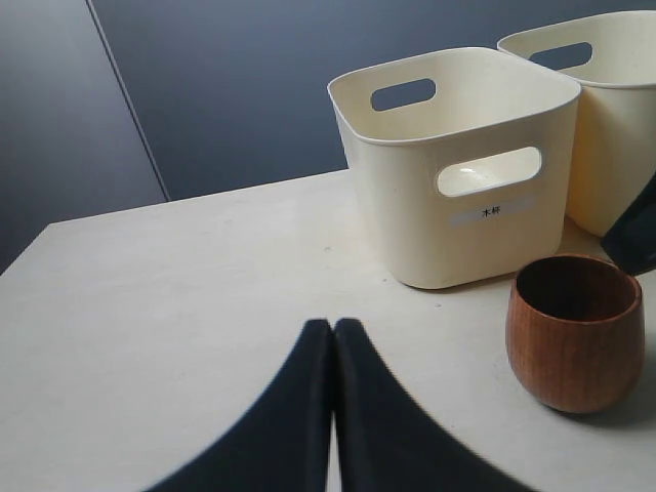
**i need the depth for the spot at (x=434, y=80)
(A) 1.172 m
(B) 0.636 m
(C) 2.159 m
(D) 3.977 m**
(B) 0.636 m

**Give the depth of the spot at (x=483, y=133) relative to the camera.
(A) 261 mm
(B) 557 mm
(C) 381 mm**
(C) 381 mm

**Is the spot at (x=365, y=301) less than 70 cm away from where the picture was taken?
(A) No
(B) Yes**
(B) Yes

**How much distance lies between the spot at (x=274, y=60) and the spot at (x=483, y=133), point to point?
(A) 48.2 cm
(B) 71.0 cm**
(B) 71.0 cm

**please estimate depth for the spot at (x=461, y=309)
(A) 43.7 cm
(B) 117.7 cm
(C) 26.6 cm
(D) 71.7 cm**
(A) 43.7 cm

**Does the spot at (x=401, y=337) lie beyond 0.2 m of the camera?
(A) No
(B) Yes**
(B) Yes

